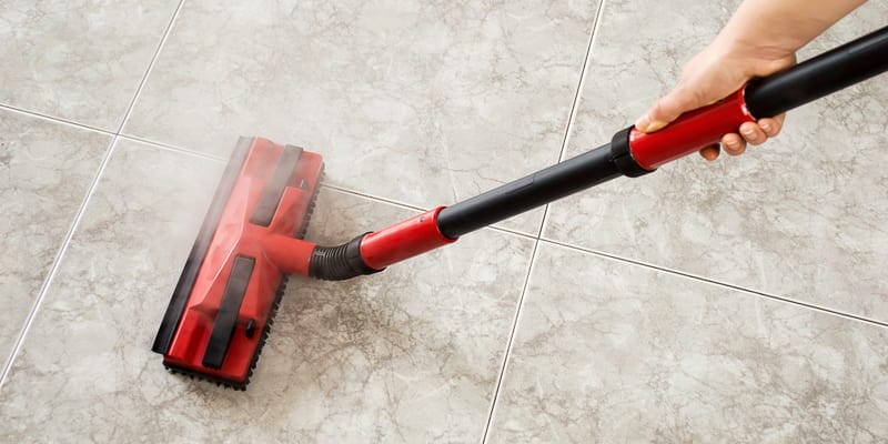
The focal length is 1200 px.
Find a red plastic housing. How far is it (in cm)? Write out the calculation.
Pixel: (255, 246)
Edge pixels: (202, 373), (304, 151)
Apparent size = √((304 − 202)² + (373 − 151)²) = 244 px
Real size ≈ 27.2 cm
Depth = focal length × real size ÷ apparent size = 1200 × 27.2 ÷ 244 = 133.8 cm
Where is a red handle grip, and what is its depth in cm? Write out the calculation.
Pixel: (689, 132)
Edge pixels: (633, 158), (746, 108)
Apparent size = √((746 − 633)² + (158 − 108)²) = 124 px
Real size ≈ 10.8 cm
Depth = focal length × real size ÷ apparent size = 1200 × 10.8 ÷ 124 = 104.5 cm
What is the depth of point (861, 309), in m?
1.41
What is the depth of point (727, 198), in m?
1.47
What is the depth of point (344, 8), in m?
1.58
